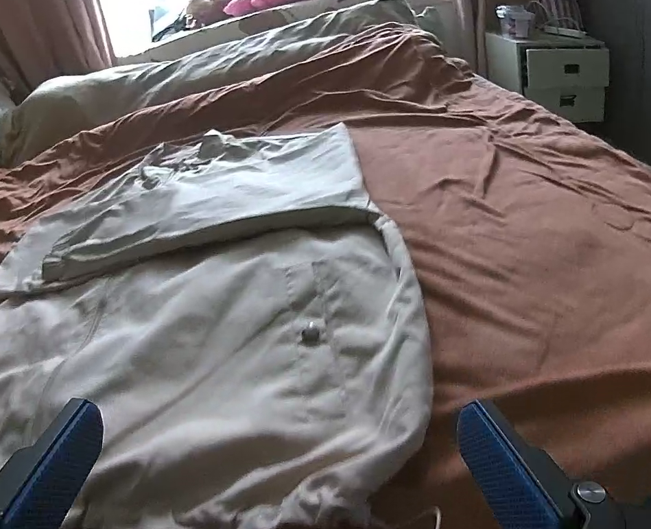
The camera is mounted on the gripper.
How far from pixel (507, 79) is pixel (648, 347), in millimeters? 1597
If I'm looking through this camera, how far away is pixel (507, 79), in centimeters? 157.5
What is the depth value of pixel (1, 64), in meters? 1.416
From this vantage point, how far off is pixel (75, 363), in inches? 13.9
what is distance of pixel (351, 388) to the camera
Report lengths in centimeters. 29.1
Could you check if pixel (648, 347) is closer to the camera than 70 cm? yep
